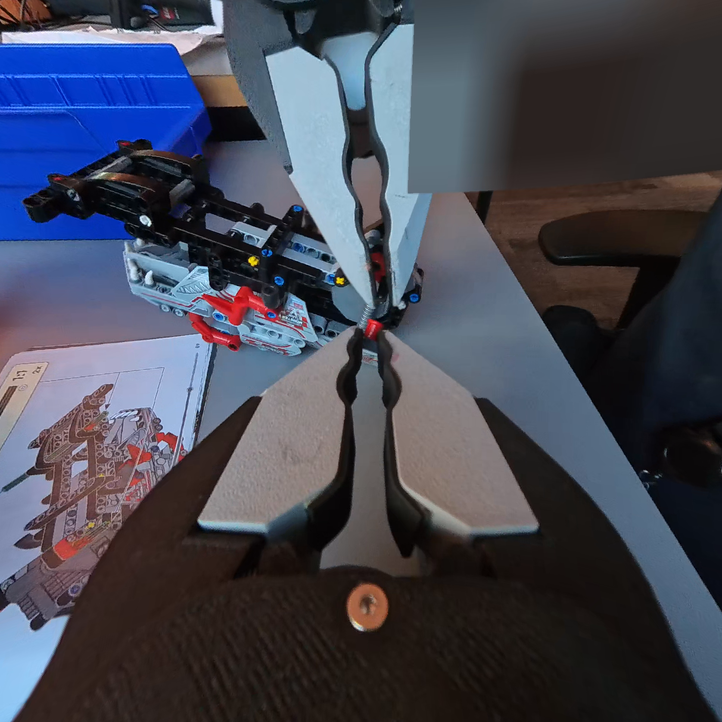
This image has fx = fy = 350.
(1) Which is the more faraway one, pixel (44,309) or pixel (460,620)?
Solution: Pixel (44,309)
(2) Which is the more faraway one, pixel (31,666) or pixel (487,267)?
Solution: Pixel (487,267)
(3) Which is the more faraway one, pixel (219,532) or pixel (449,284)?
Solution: Pixel (449,284)
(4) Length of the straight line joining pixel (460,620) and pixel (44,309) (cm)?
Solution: 34.1 cm
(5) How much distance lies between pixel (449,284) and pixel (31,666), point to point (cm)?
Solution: 29.4 cm
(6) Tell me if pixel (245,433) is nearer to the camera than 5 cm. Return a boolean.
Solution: False
